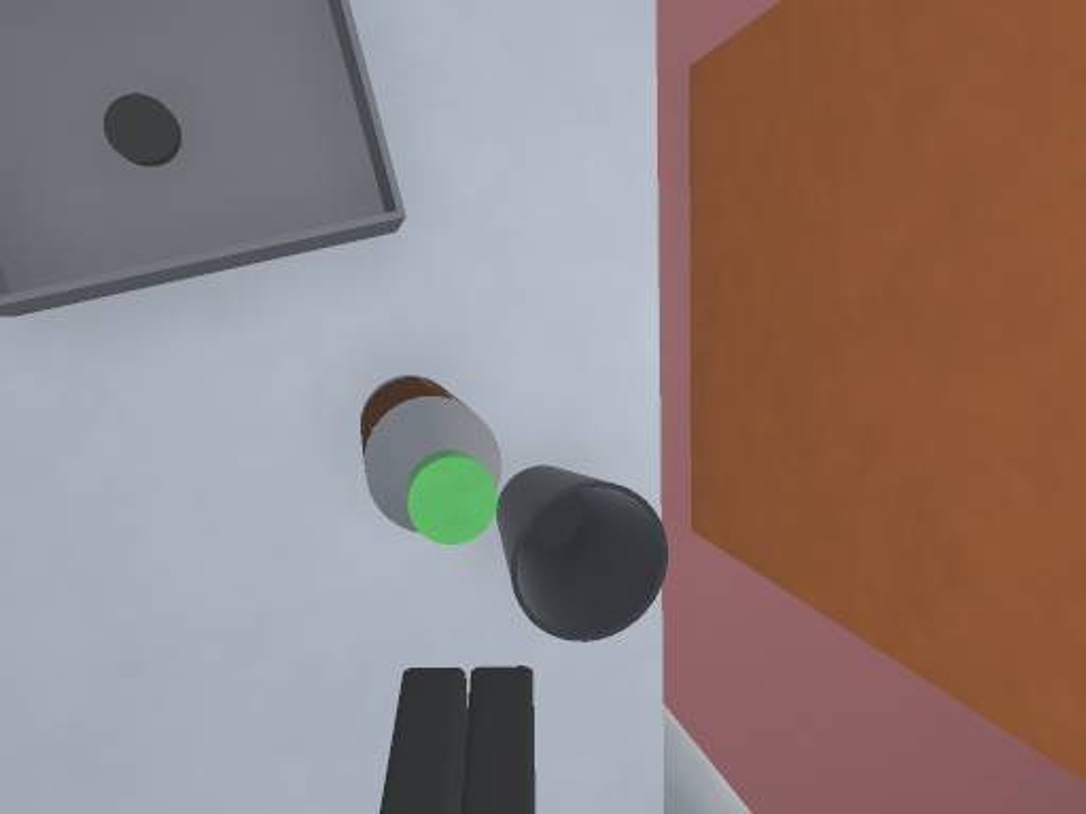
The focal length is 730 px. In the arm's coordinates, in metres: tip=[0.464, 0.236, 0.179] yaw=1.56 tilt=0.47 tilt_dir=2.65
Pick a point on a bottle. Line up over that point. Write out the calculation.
Bottle: pixel (440, 480)
Where the gripper would land: (413, 519)
Gap right in the image ≈ 0.009 m
Gap up in the image ≈ 0.013 m
Image right, in the arm's axes = (cos(yaw), sin(yaw)) = (cos(1.56), sin(1.56)) = (0.011, 1.000)
Image up, in the arm's axes = (-sin(yaw), cos(yaw)) = (-1.000, 0.011)
Move = gap right × image right + gap up × image up = 0.009 × (0.011, 1.000) + 0.013 × (-1.000, 0.011) = (-0.013, 0.009) m
New position = tip + move = (0.464, 0.236) + (-0.013, 0.009) = (0.451, 0.245) m
Length of the move = √((-0.013)² + 0.009²) = 0.016 m
Lined up before the move (within 0.02 m)? 0.016 < 0.02, so yes
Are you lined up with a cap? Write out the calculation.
Cap: pixel (143, 130)
Where the gripper would land: (413, 519)
Gap right in the image ≈ -0.109 m
Gap up in the image ≈ 0.153 m
Image right, in the arm's axes = (cos(yaw), sin(yaw)) = (cos(1.56), sin(1.56)) = (0.011, 1.000)
Image up, in the arm's axes = (-sin(yaw), cos(yaw)) = (-1.000, 0.011)
Move = gap right × image right + gap up × image up = -0.109 × (0.011, 1.000) + 0.153 × (-1.000, 0.011) = (-0.154, -0.107) m
New position = tip + move = (0.464, 0.236) + (-0.154, -0.107) = (0.310, 0.129) m
Length of the move = √((-0.154)² + (-0.107)²) = 0.188 m
Lined up (within 0.02 m)? 0.188 ≥ 0.02, so no
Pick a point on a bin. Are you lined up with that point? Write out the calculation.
Bin: pixel (228, 166)
Where the gripper would land: (413, 519)
Gap right in the image ≈ -0.074 m
Gap up in the image ≈ 0.140 m
Image right, in the arm's axes = (cos(yaw), sin(yaw)) = (cos(1.56), sin(1.56)) = (0.011, 1.000)
Image up, in the arm's axes = (-sin(yaw), cos(yaw)) = (-1.000, 0.011)
Move = gap right × image right + gap up × image up = -0.074 × (0.011, 1.000) + 0.140 × (-1.000, 0.011) = (-0.141, -0.072) m
New position = tip + move = (0.464, 0.236) + (-0.141, -0.072) = (0.323, 0.164) m
Length of the move = √((-0.141)² + (-0.072)²) = 0.158 m
Lined up (within 0.02 m)? 0.158 ≥ 0.02, so no
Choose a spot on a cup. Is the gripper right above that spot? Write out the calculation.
Cup: pixel (580, 552)
Where the gripper would land: (413, 519)
Gap right in the image ≈ 0.107 m
Gap up in the image ≈ -0.070 m
Image right, in the arm's axes = (cos(yaw), sin(yaw)) = (cos(1.56), sin(1.56)) = (0.011, 1.000)
Image up, in the arm's axes = (-sin(yaw), cos(yaw)) = (-1.000, 0.011)
Move = gap right × image right + gap up × image up = 0.107 × (0.011, 1.000) + (-0.070) × (-1.000, 0.011) = (0.071, 0.106) m
New position = tip + move = (0.464, 0.236) + (0.071, 0.106) = (0.535, 0.342) m
Length of the move = √(0.071² + 0.106²) = 0.128 m
Lined up (within 0.02 m)? 0.128 ≥ 0.02, so no
